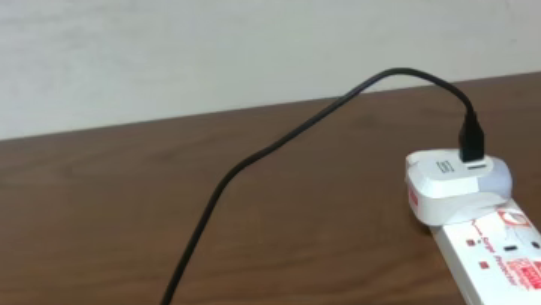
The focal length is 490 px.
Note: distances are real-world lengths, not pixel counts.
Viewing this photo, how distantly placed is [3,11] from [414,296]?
1.740 feet

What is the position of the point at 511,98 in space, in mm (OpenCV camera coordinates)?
(280, -63, 546)

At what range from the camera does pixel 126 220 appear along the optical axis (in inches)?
17.50

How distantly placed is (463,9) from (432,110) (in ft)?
0.44

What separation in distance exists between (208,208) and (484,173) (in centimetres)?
23.4

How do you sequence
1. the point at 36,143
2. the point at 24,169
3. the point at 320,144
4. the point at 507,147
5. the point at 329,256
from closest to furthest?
1. the point at 329,256
2. the point at 507,147
3. the point at 320,144
4. the point at 24,169
5. the point at 36,143

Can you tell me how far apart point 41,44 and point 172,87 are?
5.99 inches

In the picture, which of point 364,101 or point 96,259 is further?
point 364,101

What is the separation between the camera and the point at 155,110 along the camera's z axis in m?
0.62

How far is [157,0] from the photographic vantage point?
56.6cm

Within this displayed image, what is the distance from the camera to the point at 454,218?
33.7 cm

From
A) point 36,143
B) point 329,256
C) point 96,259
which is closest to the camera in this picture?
point 329,256

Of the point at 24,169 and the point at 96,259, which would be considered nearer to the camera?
the point at 96,259

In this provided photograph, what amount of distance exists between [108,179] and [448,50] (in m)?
0.42

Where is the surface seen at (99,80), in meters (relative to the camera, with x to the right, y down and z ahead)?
(-0.203, -0.086, 0.607)

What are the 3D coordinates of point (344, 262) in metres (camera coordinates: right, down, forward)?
(0.055, 0.080, 0.351)

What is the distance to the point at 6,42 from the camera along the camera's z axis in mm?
585

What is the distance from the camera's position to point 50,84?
60.9 centimetres

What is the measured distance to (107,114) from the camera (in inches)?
24.69

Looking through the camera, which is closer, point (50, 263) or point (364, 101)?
point (50, 263)

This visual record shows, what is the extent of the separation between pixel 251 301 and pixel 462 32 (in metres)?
0.43

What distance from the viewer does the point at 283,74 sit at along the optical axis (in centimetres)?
60.6

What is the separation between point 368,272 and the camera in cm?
33.8
